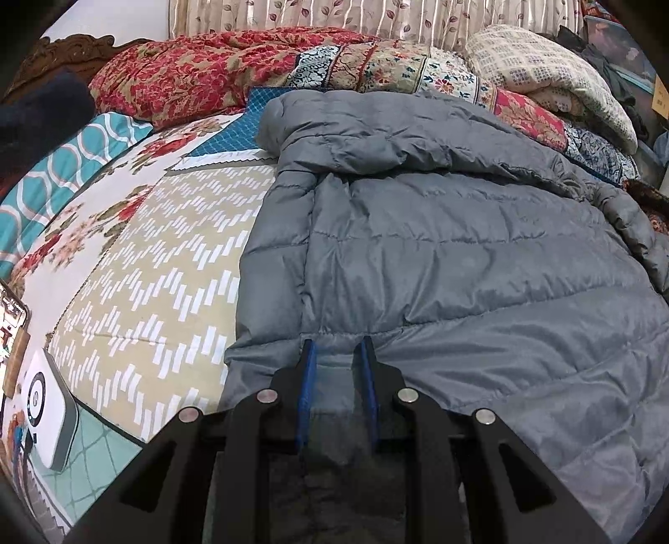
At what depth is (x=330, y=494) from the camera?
0.223ft

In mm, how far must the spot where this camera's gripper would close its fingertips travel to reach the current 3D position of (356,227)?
70

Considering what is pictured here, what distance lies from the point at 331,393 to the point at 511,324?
0.301ft

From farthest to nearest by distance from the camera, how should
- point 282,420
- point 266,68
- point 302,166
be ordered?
point 266,68, point 302,166, point 282,420

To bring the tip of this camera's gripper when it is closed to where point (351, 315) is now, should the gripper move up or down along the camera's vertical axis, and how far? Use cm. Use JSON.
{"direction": "up", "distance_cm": 2.1}

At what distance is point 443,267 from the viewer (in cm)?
12.6

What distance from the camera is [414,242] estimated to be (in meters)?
0.139

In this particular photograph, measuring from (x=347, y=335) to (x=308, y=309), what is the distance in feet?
0.069

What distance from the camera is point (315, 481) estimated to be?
0.233 ft

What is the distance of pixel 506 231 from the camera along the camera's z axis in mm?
151

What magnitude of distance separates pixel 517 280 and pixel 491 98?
0.548m

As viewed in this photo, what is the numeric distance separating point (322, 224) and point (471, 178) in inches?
6.34

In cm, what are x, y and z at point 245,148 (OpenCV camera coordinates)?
(-12.3, -18.4, 30.1)

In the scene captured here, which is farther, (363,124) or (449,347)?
(363,124)

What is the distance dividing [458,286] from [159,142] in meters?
0.604

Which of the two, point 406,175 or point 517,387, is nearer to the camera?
point 517,387

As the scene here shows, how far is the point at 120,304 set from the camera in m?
0.126

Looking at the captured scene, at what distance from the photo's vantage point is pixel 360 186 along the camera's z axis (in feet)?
0.585

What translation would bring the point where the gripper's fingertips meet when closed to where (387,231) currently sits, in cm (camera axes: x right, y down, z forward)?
(3.0, -6.5, 1.4)

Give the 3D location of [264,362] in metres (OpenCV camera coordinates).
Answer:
(-0.029, 0.032, 0.100)

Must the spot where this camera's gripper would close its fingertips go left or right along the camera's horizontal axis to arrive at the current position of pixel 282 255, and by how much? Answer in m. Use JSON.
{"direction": "left", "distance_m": 0.027}

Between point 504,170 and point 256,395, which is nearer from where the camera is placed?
point 256,395

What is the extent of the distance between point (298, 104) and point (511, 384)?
0.918ft

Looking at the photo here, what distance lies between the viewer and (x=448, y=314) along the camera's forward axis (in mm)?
111

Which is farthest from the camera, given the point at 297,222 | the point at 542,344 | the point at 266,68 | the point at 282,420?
the point at 266,68

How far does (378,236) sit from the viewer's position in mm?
141

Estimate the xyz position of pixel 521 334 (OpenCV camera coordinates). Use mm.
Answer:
(92, 25, 101)
